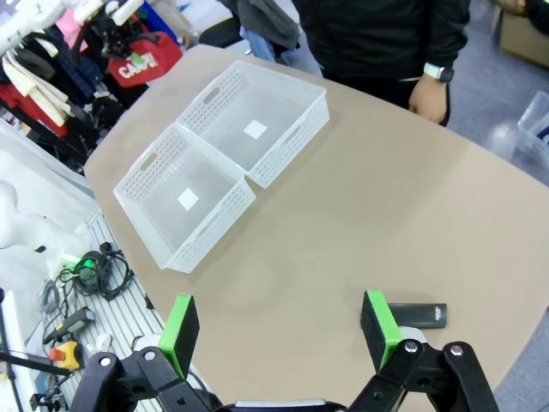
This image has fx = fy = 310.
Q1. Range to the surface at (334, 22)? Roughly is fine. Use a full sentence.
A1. The depth of the surface at (334, 22) is 22 in.

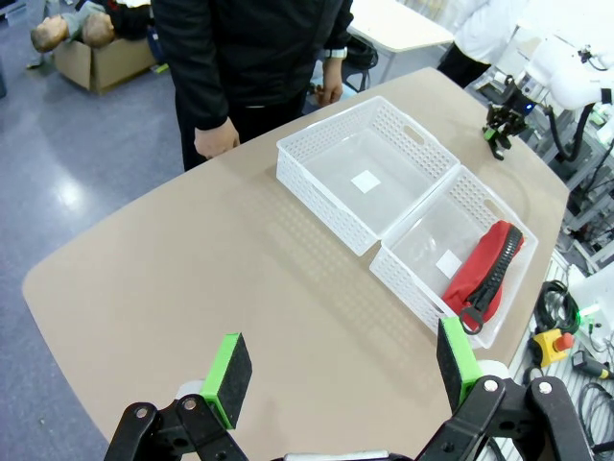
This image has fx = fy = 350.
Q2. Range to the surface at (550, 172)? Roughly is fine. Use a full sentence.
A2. The depth of the surface at (550, 172) is 34 in.

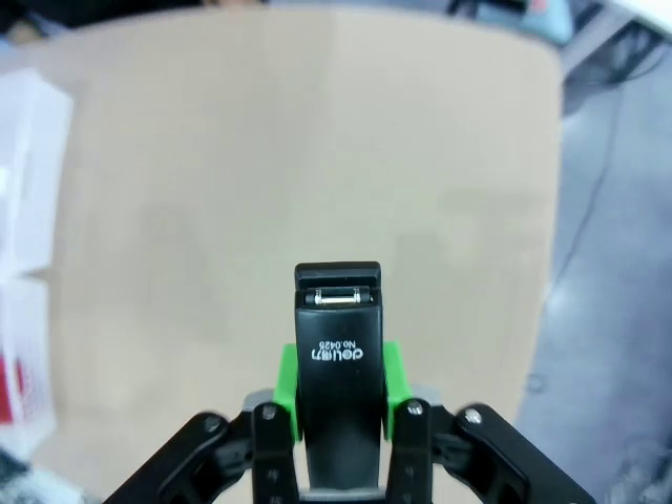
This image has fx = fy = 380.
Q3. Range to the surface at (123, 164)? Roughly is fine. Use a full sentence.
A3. The depth of the surface at (123, 164) is 13 in.

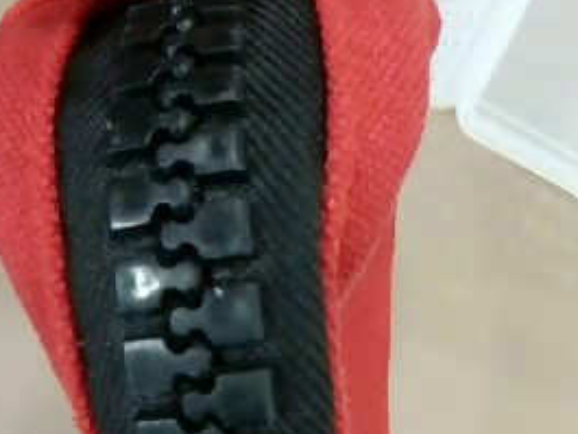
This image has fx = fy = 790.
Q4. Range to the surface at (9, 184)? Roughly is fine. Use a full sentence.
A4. The depth of the surface at (9, 184) is 3 in.

